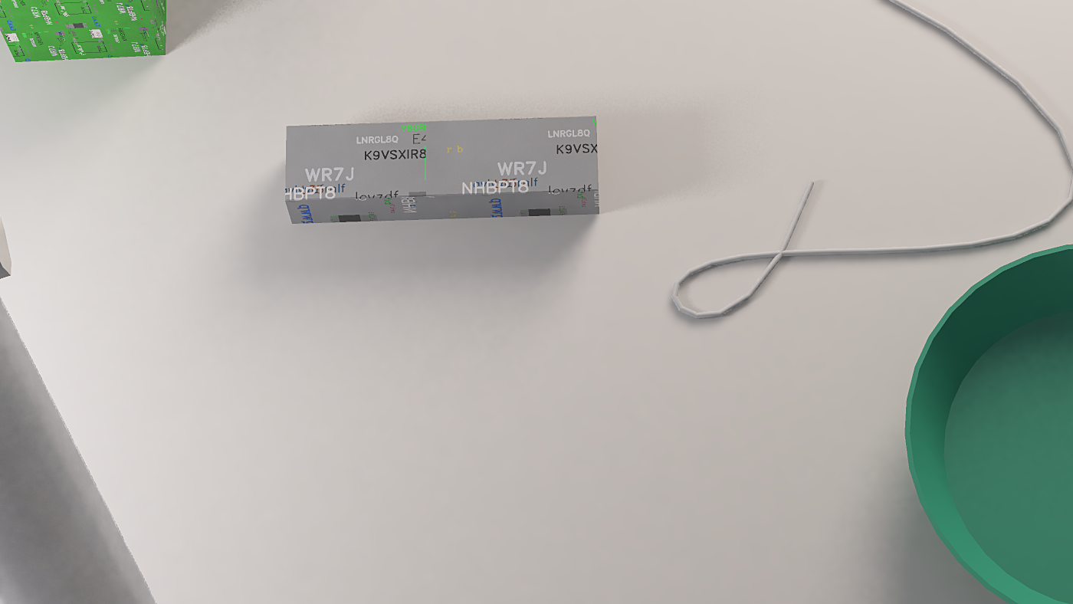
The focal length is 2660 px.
1. Give me the range from the camera to the box located at (441, 169).
1.61 meters.
2. depth from camera for the point at (851, 239)
1.63 meters.
3. How far does the box located at (441, 169) sit from the point at (513, 182)?
0.04 meters.
4. What's the camera depth reading for the point at (735, 179)?
1.64 meters.
5. Calculate the distance from the point at (124, 529) to the point at (851, 239).
0.47 meters.
6. how far away is the point at (1043, 413) from the camera in this shot
1.58 meters.
7. Judging from the image, how far is the point at (735, 179) from the point at (1043, 413)?
0.24 meters.
8. does the camera sit more than 1.1 meters from the point at (979, 483)
Yes.
